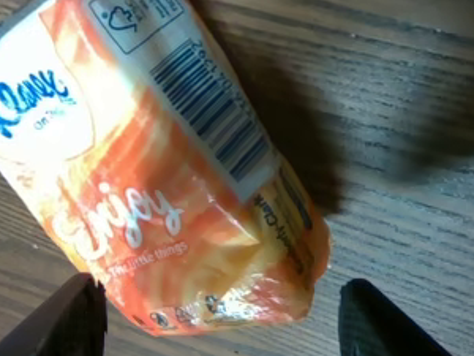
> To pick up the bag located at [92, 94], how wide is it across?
~73 mm
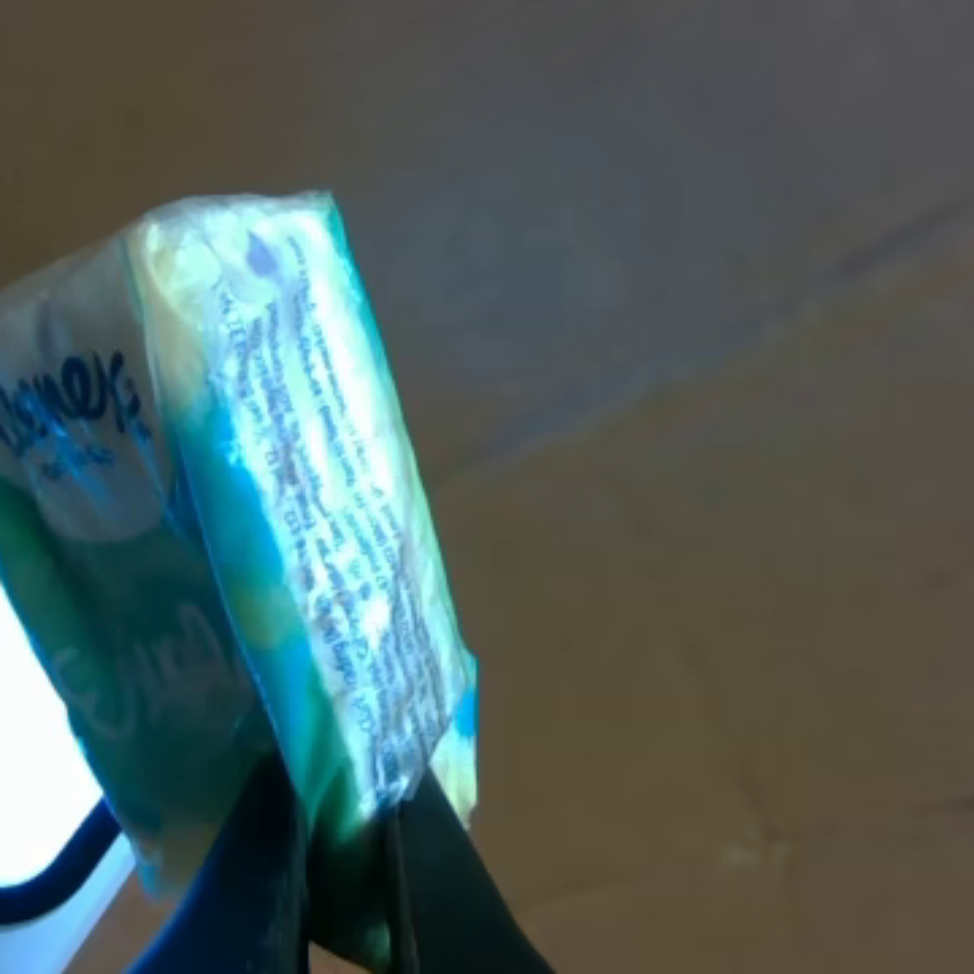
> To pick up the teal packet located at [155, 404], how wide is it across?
~42 mm
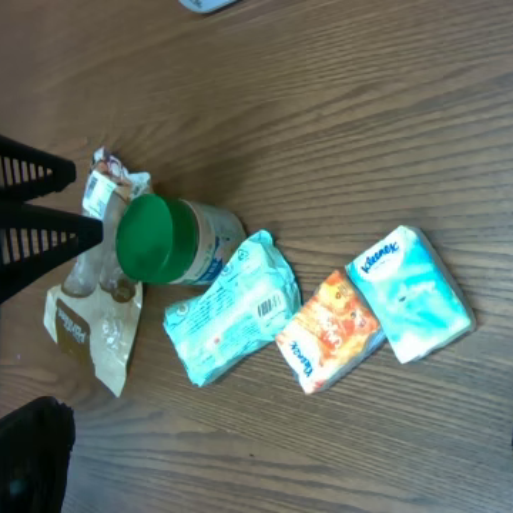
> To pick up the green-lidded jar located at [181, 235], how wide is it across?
~61 mm
